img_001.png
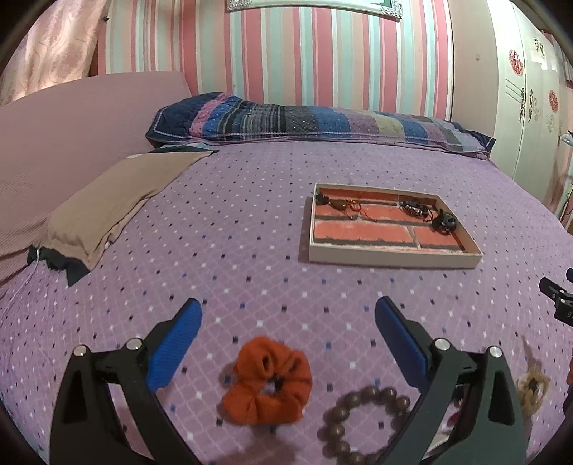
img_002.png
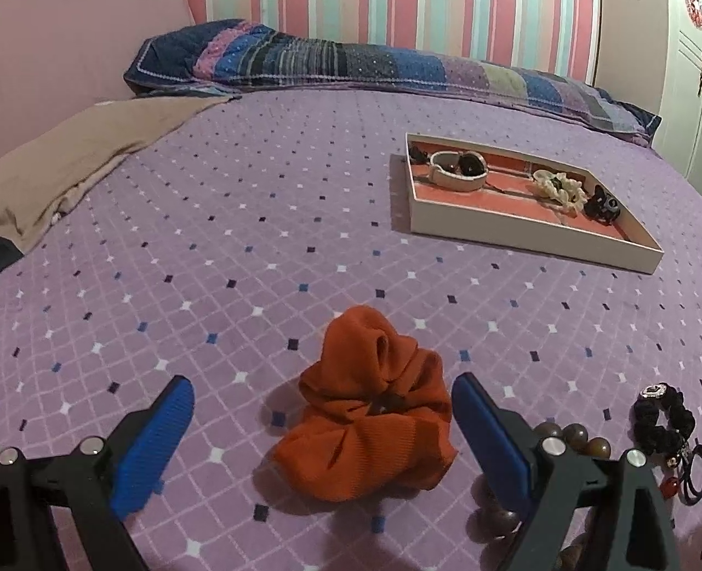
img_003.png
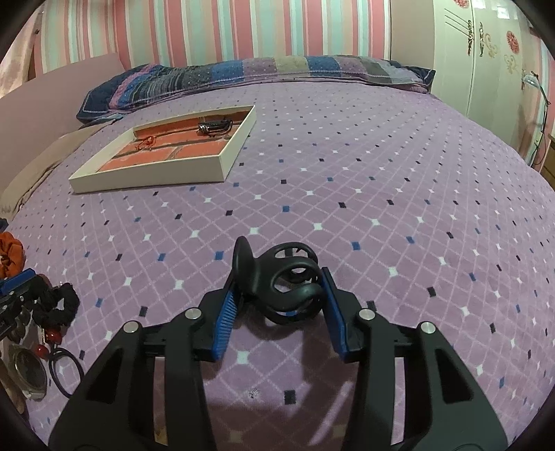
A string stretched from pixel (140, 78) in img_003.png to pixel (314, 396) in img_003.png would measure 64.8 inches.
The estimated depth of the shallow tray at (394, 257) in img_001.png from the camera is 12.5 inches.
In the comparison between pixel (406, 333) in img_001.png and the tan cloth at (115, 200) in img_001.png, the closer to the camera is pixel (406, 333) in img_001.png.
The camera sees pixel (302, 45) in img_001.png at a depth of 47.5 inches.
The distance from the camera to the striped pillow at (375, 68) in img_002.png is 36.8 inches.
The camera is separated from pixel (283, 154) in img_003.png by 11.4 inches.
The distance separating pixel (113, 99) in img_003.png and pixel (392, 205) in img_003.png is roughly 59.5 inches.
